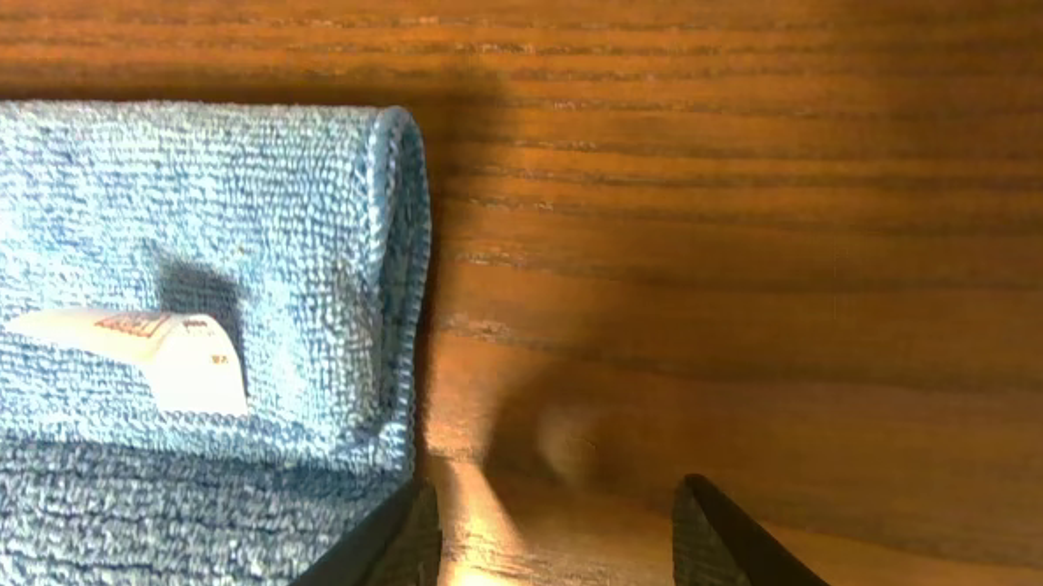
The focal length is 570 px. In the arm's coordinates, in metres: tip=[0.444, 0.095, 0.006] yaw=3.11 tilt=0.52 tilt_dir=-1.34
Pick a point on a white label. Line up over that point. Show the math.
White label: at (176, 344)
Where the gripper would land: (557, 503)
Offset right in the picture ≈ -0.059 m
Offset up in the picture ≈ 0.029 m
Picture right, in the arm's axes = (cos(yaw), sin(yaw)) = (cos(3.11), sin(3.11)) = (-1.000, 0.032)
Picture up, in the arm's axes = (-sin(yaw), cos(yaw)) = (-0.032, -1.000)
Move = offset right * picture right + offset up * picture up = -0.059 * (-1.000, 0.032) + 0.029 * (-0.032, -1.000) = (0.058, -0.031) m
New position = tip + move = (0.444, 0.095) + (0.058, -0.031) = (0.502, 0.064) m
Length of the move = sqrt(0.058^2 + (-0.031)^2) = 0.066 m
Lined up to begin with (within 0.02 m)? 0.066 >= 0.02, so no
